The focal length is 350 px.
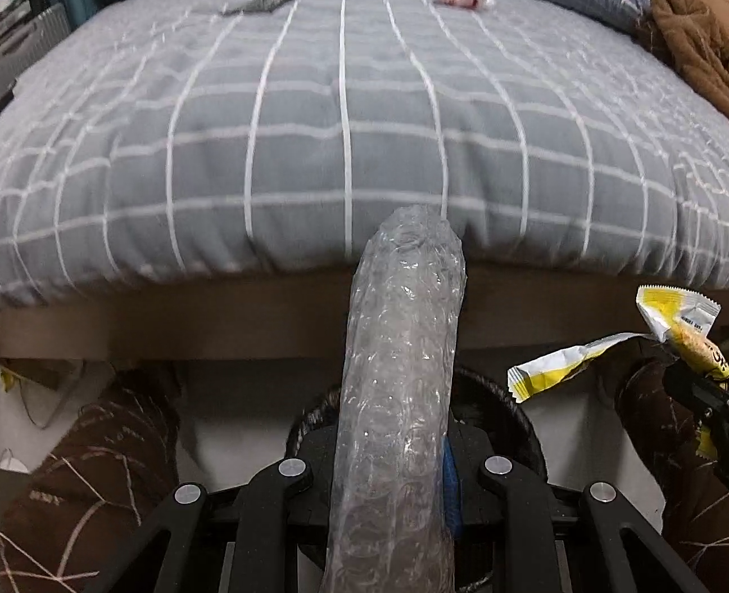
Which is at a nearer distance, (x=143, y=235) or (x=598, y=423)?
(x=143, y=235)

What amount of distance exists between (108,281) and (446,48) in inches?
11.52

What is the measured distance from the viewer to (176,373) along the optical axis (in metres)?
0.583

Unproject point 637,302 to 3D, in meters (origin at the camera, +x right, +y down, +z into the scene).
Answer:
(0.124, 0.000, 0.123)

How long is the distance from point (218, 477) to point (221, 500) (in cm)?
58.7

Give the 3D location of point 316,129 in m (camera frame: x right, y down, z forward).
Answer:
(-0.025, -0.084, 0.159)

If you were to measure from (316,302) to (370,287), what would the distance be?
16.7 cm

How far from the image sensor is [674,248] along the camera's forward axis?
0.188 meters

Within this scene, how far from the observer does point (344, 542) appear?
6.0 cm

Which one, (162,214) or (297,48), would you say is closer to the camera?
(162,214)

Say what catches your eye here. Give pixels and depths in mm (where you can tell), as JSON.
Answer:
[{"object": "black flat packet", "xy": [262, 2]}, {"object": "grey checked bed", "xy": [339, 120], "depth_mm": 160}, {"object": "black bin", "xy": [515, 412], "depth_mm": 349}, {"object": "brown garment", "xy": [717, 64]}]

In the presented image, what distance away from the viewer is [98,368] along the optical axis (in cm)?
51.0

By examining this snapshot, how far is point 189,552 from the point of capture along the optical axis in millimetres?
47

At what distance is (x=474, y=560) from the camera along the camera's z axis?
0.289 metres

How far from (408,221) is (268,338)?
24.9cm

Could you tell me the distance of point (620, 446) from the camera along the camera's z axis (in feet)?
1.844

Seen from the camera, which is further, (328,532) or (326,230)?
(326,230)

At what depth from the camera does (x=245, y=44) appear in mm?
198
